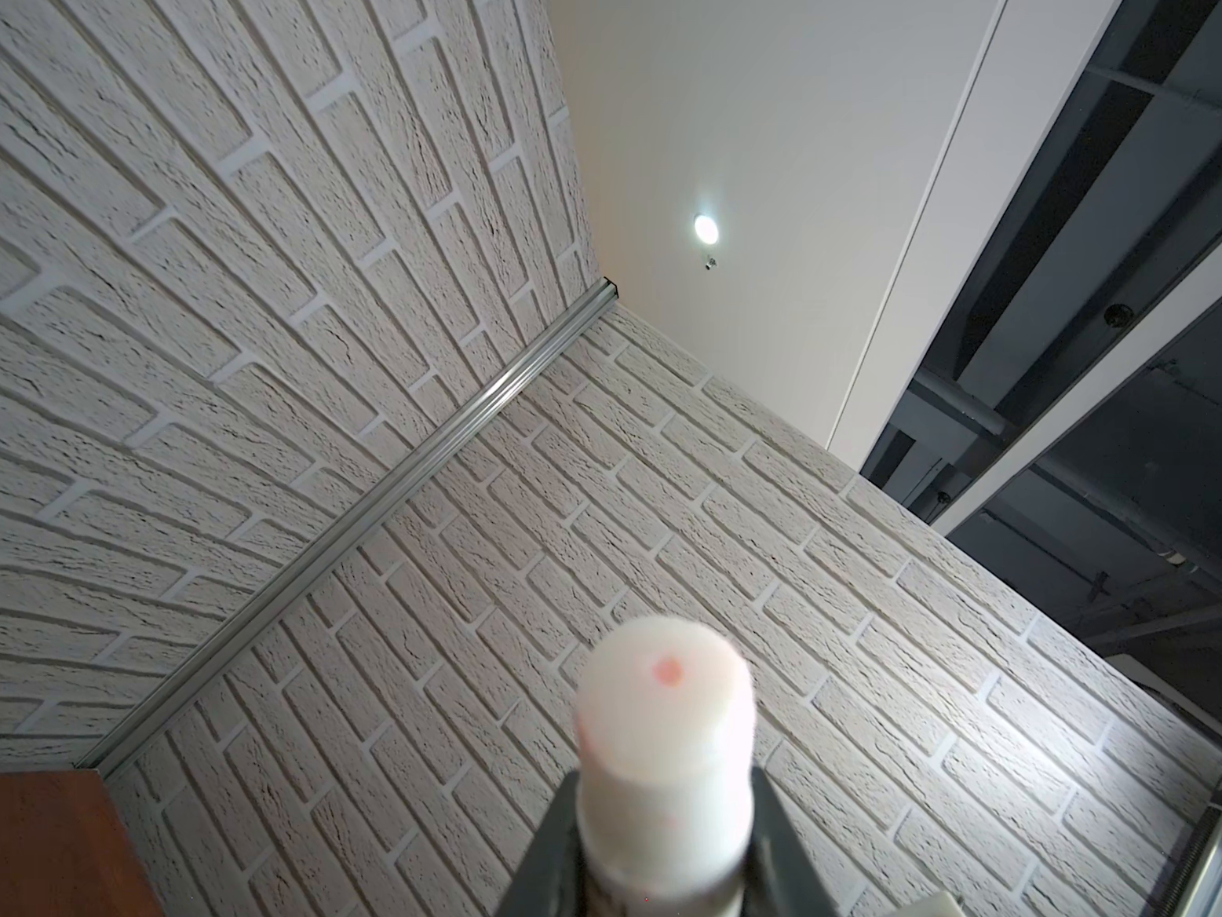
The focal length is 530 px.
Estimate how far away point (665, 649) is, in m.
0.071
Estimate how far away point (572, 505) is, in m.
0.749
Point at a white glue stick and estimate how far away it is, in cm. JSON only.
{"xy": [663, 692], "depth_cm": 6.8}
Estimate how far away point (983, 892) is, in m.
0.549
